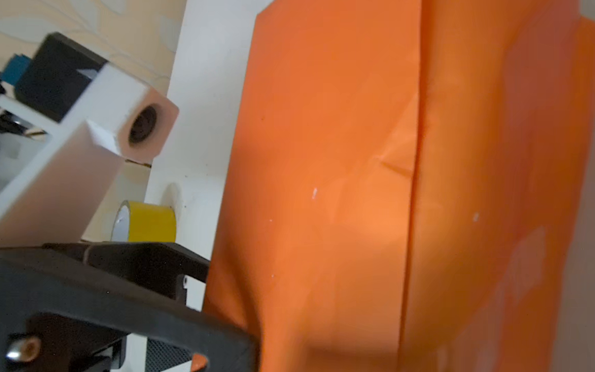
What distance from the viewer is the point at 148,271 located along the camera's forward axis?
0.21m

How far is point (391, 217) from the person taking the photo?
7.8cm

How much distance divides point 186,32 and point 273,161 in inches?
20.83

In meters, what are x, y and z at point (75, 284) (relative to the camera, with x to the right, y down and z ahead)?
(-0.065, 0.029, 0.119)

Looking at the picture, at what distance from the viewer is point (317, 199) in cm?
10.4

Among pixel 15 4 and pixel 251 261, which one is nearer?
pixel 251 261

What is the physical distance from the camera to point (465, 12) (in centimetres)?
7.0

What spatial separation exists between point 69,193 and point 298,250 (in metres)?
0.10

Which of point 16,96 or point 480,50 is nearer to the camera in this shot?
point 480,50

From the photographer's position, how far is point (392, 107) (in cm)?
7.8

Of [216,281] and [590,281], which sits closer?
[590,281]

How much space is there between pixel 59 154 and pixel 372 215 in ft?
0.42

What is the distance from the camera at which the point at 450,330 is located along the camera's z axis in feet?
0.24

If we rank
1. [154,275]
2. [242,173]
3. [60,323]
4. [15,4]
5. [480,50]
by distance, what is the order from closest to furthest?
[480,50] → [60,323] → [242,173] → [154,275] → [15,4]

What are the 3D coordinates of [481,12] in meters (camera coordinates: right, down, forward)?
(0.039, -0.035, 0.070)

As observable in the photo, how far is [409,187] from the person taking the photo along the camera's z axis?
7.4 centimetres

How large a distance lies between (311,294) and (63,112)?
0.12 meters

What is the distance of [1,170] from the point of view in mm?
163

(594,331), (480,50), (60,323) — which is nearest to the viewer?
(480,50)

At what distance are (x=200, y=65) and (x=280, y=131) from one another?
41.7cm

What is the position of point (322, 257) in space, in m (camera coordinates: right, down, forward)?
(0.008, 0.019, 0.099)

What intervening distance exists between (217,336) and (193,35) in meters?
0.53

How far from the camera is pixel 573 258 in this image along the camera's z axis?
0.11 meters
